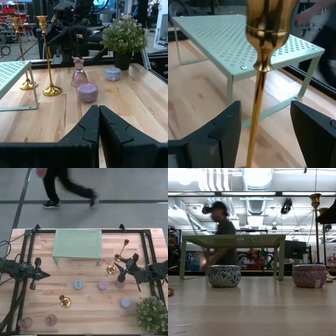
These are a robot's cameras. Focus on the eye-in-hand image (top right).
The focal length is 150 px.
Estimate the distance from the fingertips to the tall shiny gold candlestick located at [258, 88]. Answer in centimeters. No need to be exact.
About 2 centimeters
